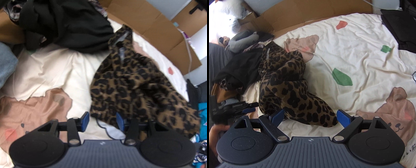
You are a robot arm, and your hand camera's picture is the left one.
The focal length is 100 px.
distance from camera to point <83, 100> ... 22 cm
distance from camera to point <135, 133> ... 7 cm
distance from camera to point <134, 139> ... 6 cm
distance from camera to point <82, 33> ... 22 cm
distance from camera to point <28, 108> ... 16 cm
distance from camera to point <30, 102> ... 16 cm
